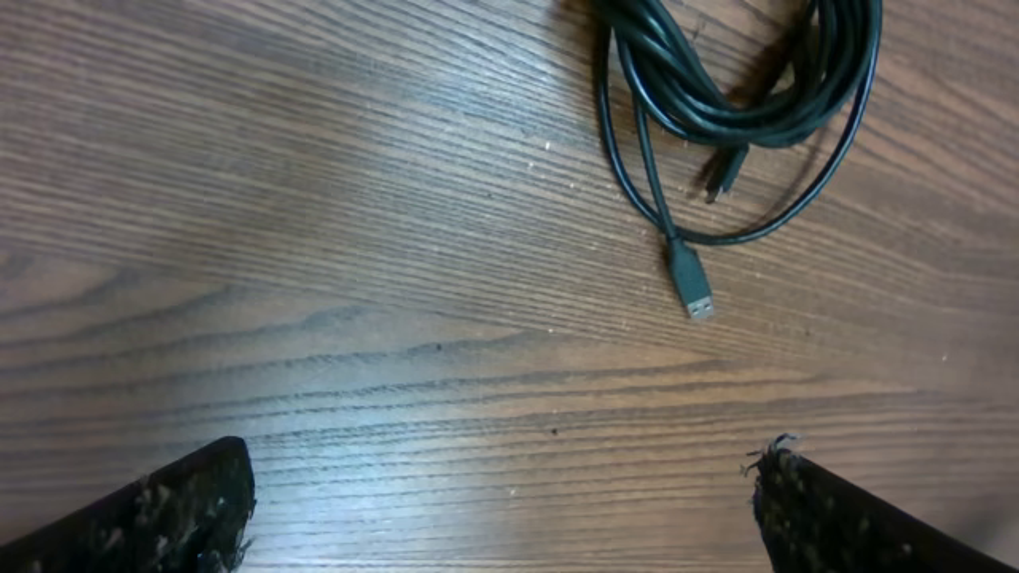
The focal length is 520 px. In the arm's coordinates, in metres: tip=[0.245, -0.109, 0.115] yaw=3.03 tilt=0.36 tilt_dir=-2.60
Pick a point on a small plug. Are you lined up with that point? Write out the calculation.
Small plug: at (688, 272)
Where the gripper would land: (421, 297)
Offset right in the picture: about 0.119 m
Offset up in the picture: about 0.006 m
Picture right, in the arm's axes = (cos(yaw), sin(yaw)) = (cos(3.03), sin(3.03)) = (-0.994, 0.111)
Picture up, in the arm's axes = (-sin(yaw), cos(yaw)) = (-0.111, -0.994)
Move = offset right * picture right + offset up * picture up = 0.119 * (-0.994, 0.111) + 0.006 * (-0.111, -0.994) = (-0.119, 0.007) m
New position = tip + move = (0.245, -0.109) + (-0.119, 0.007) = (0.126, -0.102) m
Length of the move = sqrt((-0.119)^2 + 0.007^2) = 0.119 m
Lined up (within 0.02 m)? 0.119 >= 0.02, so no
